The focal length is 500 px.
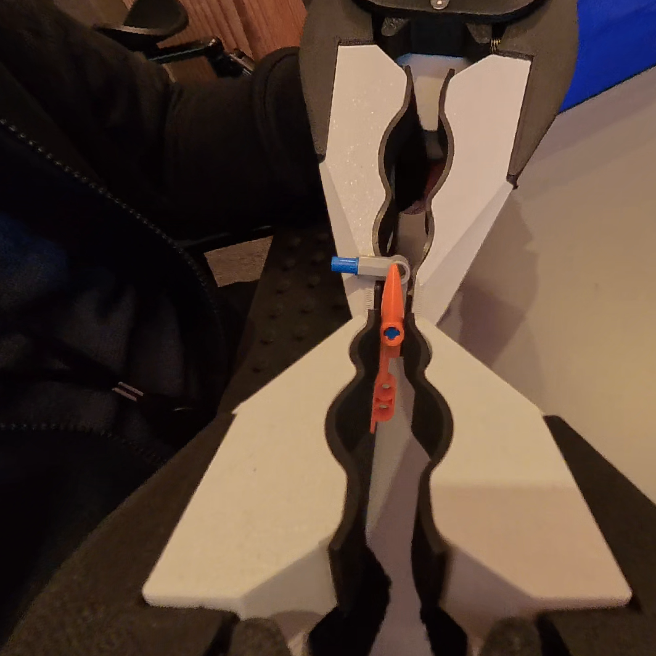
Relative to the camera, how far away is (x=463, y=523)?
69 mm

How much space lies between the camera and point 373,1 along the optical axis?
17.2 cm

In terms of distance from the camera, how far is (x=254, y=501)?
0.076m

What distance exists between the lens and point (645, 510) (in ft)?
0.222

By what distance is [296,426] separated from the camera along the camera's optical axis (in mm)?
91

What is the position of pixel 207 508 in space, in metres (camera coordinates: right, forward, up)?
(-0.017, 0.076, -0.028)

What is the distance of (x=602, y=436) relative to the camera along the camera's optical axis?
0.224m

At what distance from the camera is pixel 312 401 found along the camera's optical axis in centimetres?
9.7

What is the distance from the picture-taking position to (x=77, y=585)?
67 mm

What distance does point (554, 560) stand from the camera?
62 mm

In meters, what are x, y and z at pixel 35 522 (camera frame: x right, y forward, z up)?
(-0.138, 0.254, -0.097)
